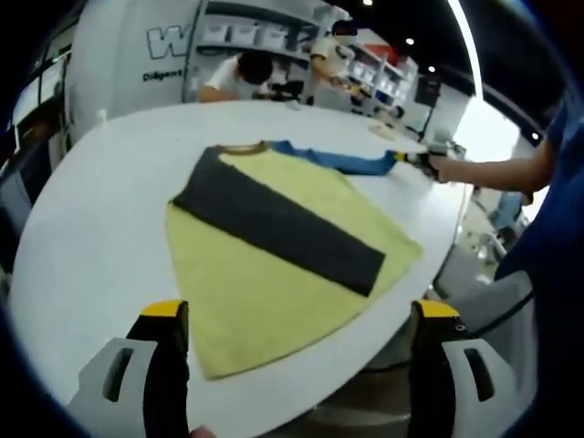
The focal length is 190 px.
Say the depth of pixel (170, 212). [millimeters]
244 millimeters
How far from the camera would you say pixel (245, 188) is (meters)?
0.321 meters
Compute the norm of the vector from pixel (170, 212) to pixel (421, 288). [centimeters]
40.2 centimeters
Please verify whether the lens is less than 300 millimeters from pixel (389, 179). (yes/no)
no
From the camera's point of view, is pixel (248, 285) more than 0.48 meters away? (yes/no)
no
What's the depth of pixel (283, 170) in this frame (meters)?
0.399 meters
